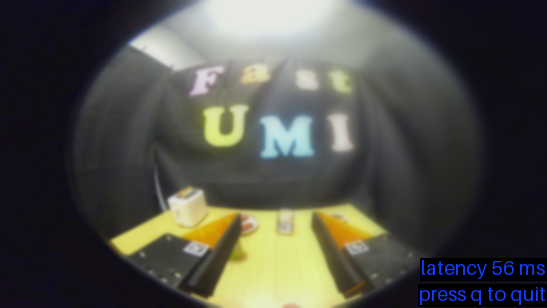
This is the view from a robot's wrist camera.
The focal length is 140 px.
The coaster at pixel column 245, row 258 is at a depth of 14 in.
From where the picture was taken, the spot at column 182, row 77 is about 37 in away.
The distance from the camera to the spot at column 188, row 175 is 36 in.
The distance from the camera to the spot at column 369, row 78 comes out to 31 in.
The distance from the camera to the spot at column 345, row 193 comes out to 34 in.
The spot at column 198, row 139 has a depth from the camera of 36 in.
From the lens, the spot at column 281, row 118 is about 35 in away.
